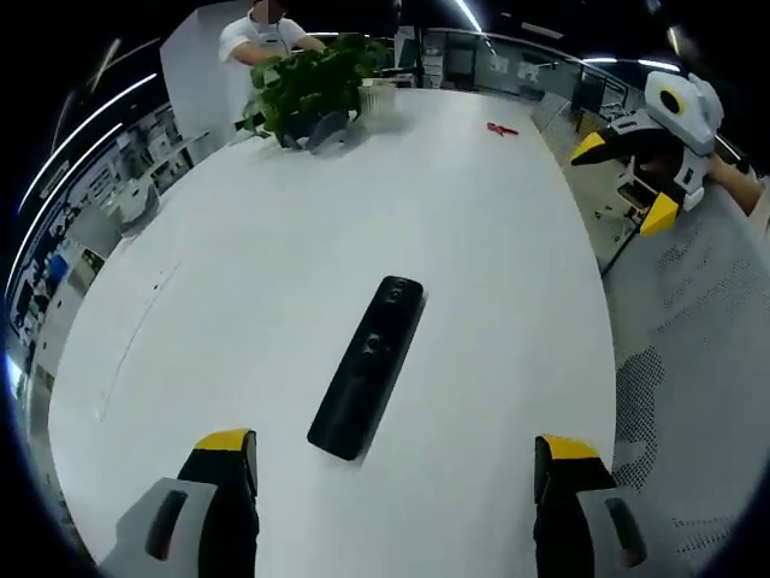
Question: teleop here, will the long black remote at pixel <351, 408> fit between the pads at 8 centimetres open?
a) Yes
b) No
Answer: a) Yes

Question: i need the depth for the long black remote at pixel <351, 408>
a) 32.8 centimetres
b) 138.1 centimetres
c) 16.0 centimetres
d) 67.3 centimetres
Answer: c) 16.0 centimetres

